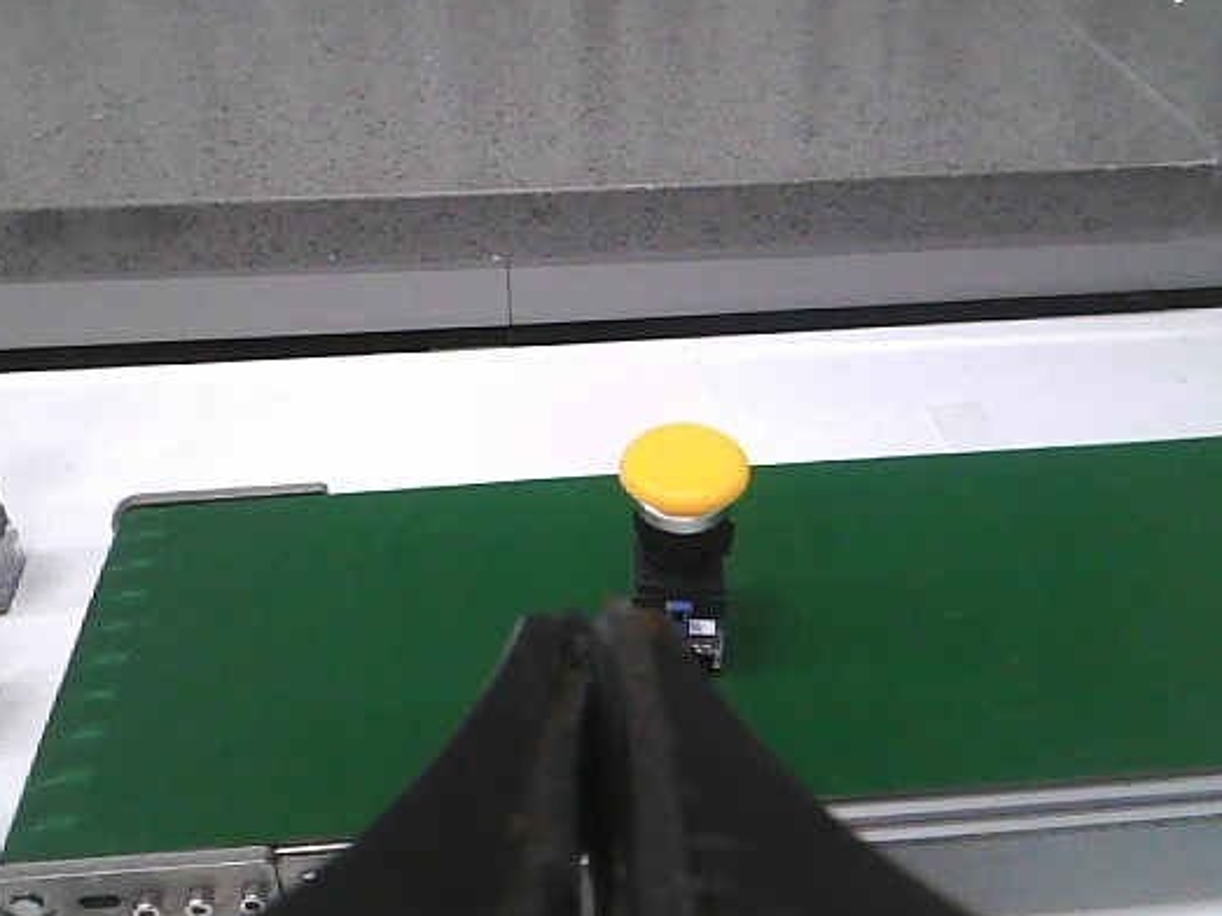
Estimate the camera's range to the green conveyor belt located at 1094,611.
385mm, roughly.

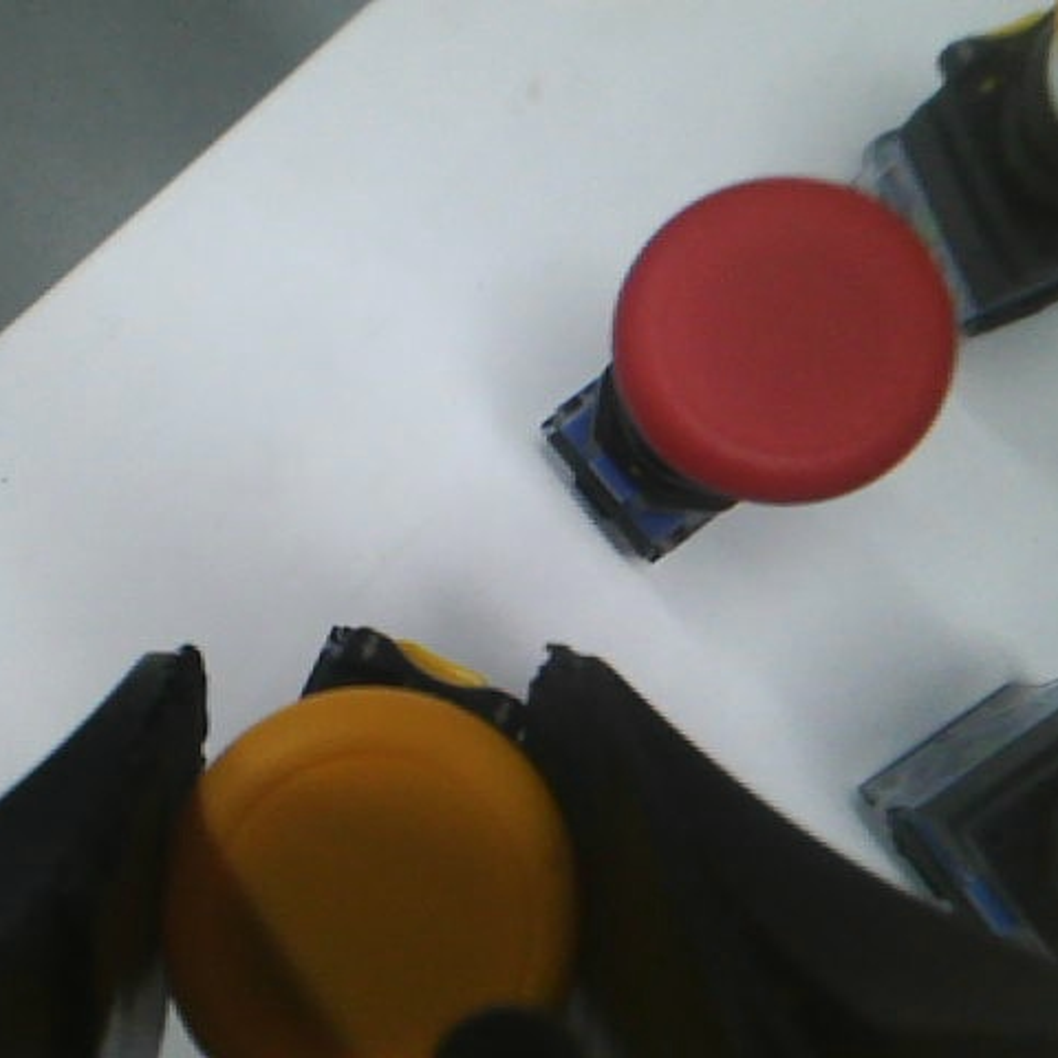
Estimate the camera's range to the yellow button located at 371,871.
100mm, roughly.

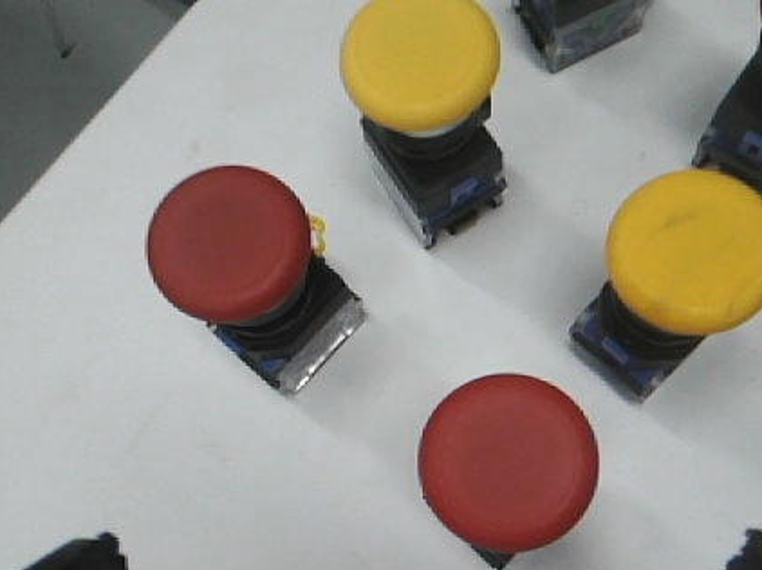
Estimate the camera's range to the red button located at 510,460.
186mm, roughly.

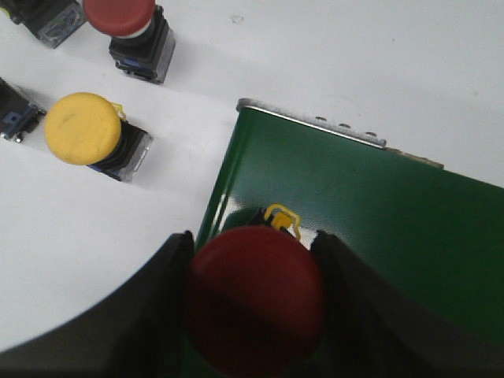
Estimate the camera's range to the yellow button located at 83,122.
198mm, roughly.

